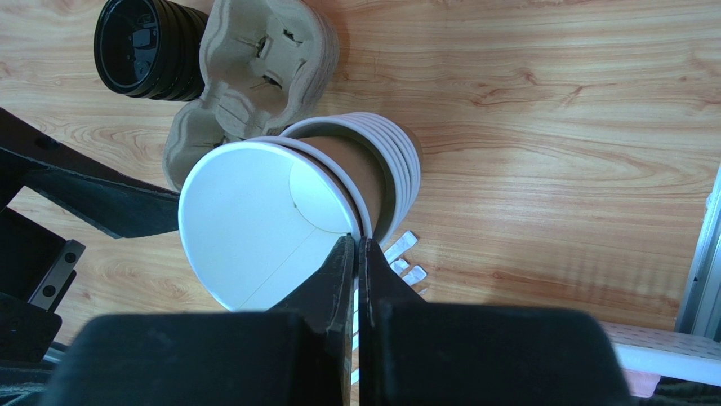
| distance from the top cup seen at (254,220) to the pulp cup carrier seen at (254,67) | 21 centimeters |
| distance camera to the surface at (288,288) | 19 centimeters |
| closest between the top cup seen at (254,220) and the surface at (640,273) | The top cup seen at (254,220) |
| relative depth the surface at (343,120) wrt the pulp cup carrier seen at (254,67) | -15 centimeters |
